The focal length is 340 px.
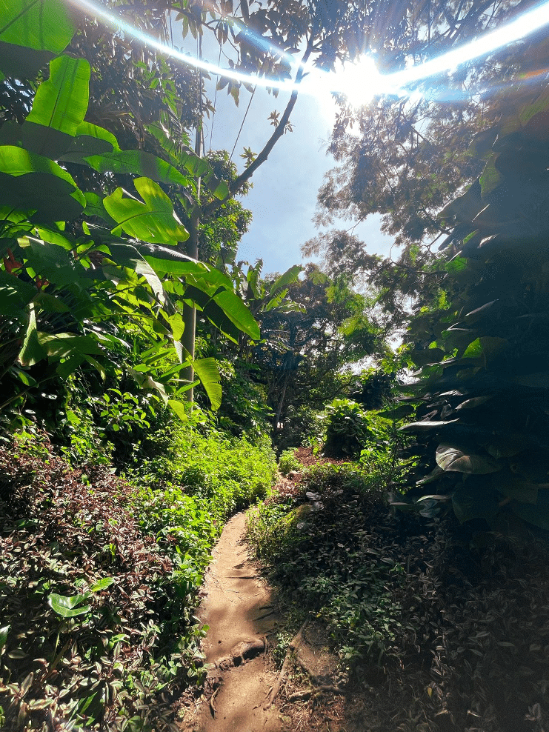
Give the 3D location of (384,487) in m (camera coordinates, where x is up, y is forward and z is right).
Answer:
(-1.21, 3.35, 1.09)

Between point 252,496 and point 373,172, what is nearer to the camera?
point 252,496

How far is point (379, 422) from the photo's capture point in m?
5.01

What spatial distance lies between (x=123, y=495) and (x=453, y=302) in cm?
274

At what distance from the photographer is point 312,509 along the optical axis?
347 centimetres

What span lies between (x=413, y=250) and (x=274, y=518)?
242 inches

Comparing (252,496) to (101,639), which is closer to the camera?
(101,639)

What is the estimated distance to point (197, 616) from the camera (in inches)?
86.0

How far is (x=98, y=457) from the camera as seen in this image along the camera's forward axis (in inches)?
105

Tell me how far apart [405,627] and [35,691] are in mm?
1787

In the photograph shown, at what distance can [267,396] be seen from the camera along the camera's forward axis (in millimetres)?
13637

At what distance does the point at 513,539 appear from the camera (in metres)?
1.86

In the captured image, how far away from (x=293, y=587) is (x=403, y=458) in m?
1.38

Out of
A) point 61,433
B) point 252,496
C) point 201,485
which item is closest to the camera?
point 61,433

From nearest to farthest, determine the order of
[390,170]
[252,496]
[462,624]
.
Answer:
[462,624], [252,496], [390,170]

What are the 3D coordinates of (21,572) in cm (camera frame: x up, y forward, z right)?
(-86, 139, -105)

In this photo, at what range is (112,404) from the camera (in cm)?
331

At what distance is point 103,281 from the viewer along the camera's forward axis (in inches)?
97.3

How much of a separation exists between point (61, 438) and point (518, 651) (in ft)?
10.1

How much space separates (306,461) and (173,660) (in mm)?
5593

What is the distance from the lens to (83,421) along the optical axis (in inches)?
110

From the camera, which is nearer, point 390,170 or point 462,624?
point 462,624

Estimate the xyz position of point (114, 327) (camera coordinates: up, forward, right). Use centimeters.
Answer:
(41, 355, -169)
